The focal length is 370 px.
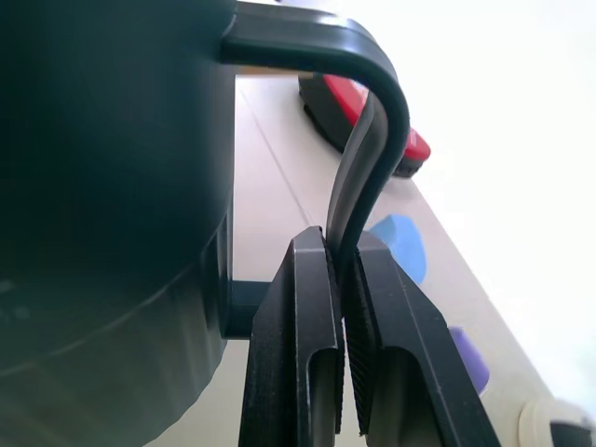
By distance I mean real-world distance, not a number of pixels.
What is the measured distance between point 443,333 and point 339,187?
0.04 m

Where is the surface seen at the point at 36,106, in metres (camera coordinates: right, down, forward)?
(-0.033, -0.015, 0.047)

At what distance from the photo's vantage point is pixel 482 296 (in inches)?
22.40

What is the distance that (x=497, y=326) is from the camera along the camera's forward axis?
21.67 inches

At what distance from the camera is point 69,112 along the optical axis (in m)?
0.05

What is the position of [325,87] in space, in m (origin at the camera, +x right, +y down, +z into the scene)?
(0.039, -0.164, 0.443)

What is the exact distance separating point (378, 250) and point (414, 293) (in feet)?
0.04

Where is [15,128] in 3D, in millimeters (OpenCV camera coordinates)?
(-37, -12, 48)

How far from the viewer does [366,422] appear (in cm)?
6.9

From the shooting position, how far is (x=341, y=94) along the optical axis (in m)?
0.44

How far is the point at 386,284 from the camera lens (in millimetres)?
67

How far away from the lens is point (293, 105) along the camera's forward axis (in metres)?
0.53

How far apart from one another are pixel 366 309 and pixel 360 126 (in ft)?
0.11

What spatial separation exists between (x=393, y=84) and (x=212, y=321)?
63 mm

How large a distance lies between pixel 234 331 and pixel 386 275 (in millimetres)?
46

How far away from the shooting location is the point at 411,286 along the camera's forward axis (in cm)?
6.7

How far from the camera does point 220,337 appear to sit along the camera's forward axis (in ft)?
0.31
